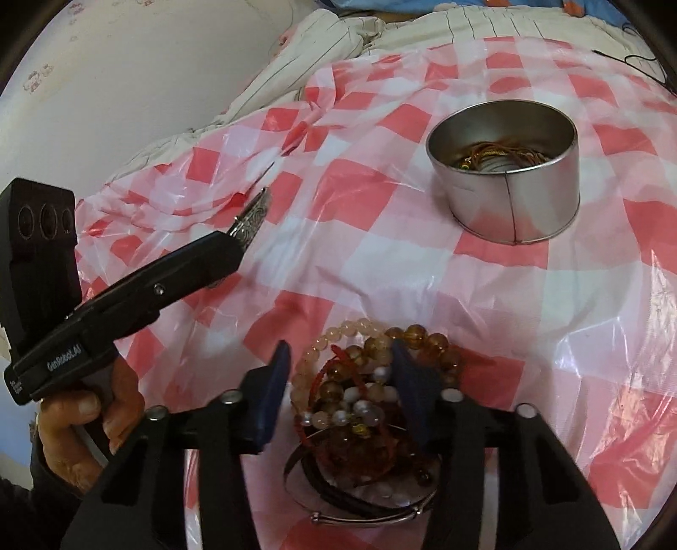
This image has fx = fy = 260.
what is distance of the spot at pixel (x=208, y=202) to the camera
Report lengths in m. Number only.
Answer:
0.329
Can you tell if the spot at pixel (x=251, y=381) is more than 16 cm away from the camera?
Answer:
no
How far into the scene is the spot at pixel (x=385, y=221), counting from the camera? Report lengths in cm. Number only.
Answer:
16.5
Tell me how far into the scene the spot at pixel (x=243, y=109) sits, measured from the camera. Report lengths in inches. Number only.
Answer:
18.7
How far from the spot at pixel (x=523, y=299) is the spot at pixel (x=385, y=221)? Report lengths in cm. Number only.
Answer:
9.8
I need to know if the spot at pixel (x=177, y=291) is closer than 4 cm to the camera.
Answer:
no
